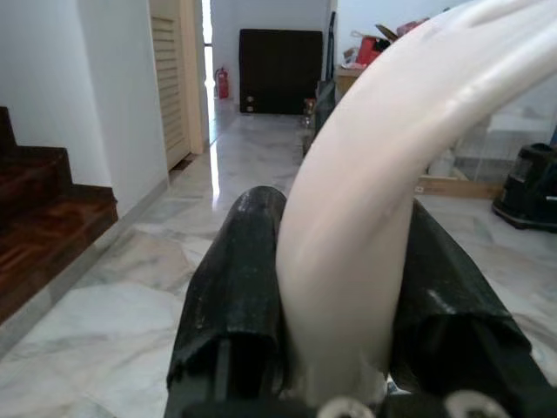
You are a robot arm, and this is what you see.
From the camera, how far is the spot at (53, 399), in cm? 85.0 centimetres
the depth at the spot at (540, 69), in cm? 6.4 centimetres
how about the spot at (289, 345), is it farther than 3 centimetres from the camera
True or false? True
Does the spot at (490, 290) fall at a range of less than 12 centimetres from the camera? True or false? True
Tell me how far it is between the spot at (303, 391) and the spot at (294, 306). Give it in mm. 17 millimetres
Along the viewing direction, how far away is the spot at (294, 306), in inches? 2.3 inches
